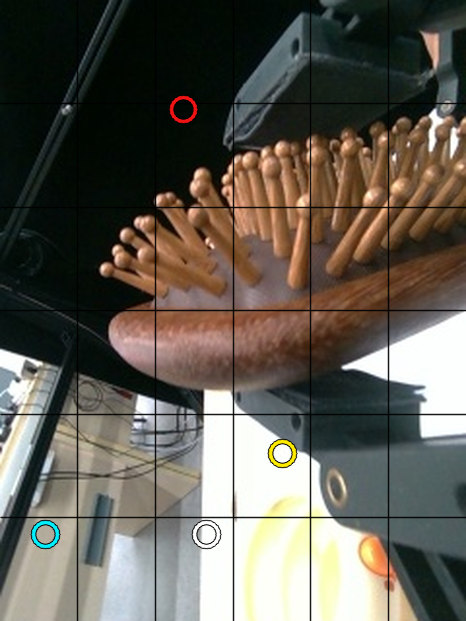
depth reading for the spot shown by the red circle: 43.5 in
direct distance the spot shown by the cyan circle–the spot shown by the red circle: 50.3 in
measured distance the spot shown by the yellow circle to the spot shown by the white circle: 6.2 in
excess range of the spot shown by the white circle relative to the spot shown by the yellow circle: 2.7 in
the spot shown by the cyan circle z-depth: 49.5 in
